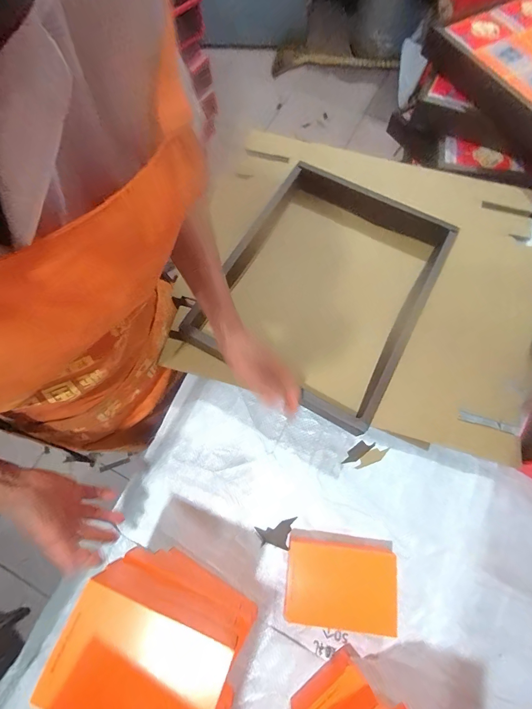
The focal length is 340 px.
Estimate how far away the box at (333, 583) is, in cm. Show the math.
Edges: (285, 583), (397, 583)
Actual size ≈ 16.1 cm
Size in the image = 397 - 285 = 112 px
Depth = focal length × actual size / size in the image = 340 × 16.1 / 112 = 48.9 cm
